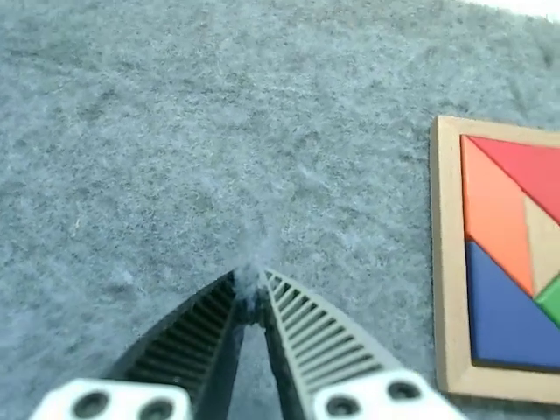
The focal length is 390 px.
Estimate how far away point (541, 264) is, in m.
0.159
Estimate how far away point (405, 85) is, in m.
0.197
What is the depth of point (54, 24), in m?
0.191
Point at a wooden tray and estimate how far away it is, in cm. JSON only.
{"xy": [448, 262], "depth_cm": 15.8}
